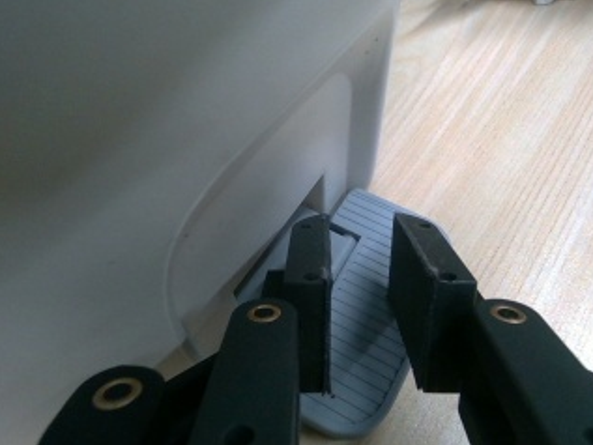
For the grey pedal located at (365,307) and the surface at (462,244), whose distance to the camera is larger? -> the surface at (462,244)
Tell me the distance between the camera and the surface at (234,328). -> 64 mm
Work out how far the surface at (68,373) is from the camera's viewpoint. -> 62 mm
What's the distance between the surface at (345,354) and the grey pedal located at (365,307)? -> 12 mm
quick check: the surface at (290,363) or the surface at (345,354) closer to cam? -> the surface at (290,363)
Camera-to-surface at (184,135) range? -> 54 mm
